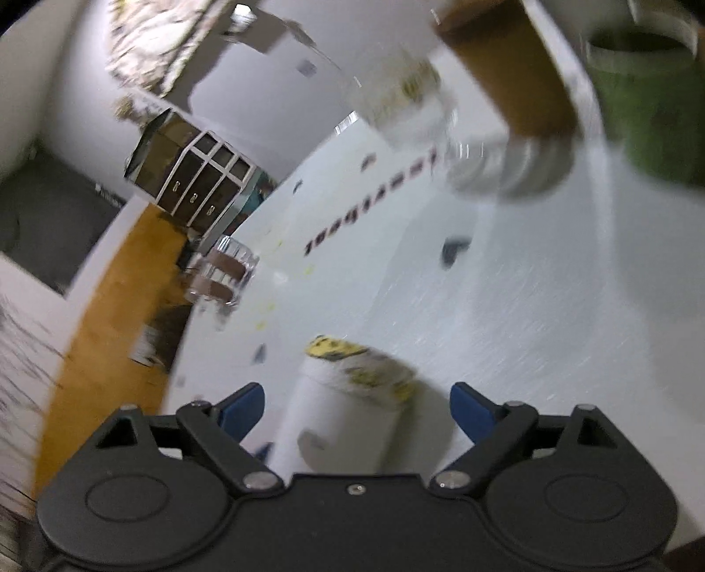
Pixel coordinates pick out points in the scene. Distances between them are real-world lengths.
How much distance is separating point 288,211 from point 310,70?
2.601 ft

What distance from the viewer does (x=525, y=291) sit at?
16.6cm

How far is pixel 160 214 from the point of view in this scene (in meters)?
1.402

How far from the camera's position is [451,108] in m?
0.203

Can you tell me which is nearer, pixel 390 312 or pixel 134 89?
pixel 390 312

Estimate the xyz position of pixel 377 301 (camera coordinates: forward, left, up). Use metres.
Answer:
(0.256, -0.014, 0.003)

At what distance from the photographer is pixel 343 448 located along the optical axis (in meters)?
0.146

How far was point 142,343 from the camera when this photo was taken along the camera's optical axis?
110.8 cm

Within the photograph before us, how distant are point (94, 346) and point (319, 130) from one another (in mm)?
1219

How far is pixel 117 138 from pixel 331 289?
1.508m

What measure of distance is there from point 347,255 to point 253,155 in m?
1.157

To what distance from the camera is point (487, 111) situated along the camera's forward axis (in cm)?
27.0

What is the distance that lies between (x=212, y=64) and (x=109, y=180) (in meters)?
0.841

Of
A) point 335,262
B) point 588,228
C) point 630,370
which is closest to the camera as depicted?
point 630,370

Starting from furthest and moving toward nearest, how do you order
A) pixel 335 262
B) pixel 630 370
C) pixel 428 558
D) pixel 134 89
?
1. pixel 134 89
2. pixel 335 262
3. pixel 630 370
4. pixel 428 558

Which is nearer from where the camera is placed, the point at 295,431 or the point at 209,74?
the point at 295,431

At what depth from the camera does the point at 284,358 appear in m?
0.319

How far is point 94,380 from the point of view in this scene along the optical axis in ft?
2.965

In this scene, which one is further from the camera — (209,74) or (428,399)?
(209,74)

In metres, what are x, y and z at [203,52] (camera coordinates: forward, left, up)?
(0.832, 0.574, 0.935)

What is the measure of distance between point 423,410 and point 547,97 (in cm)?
22.9

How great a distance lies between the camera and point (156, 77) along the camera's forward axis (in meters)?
0.841

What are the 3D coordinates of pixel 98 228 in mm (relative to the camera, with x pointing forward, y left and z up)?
(1180, 1261, 372)
